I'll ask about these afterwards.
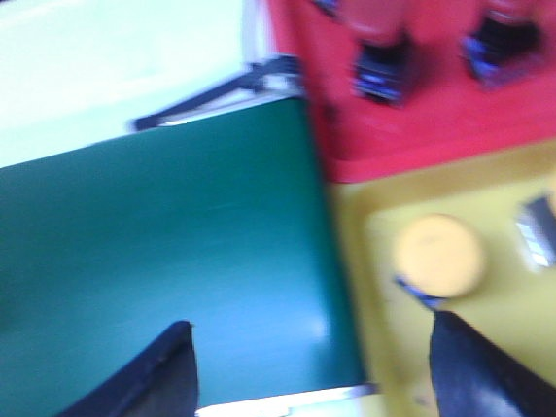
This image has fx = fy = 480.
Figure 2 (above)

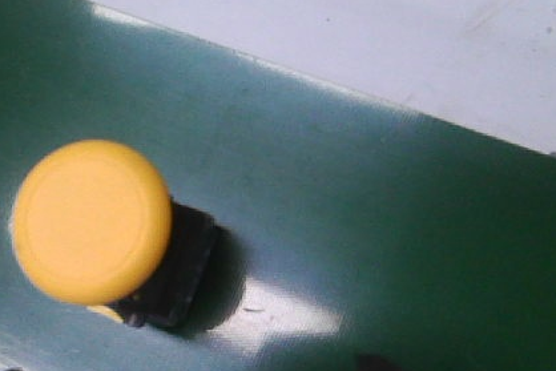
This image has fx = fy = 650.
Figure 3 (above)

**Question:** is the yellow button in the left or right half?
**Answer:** left

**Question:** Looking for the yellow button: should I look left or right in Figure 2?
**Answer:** right

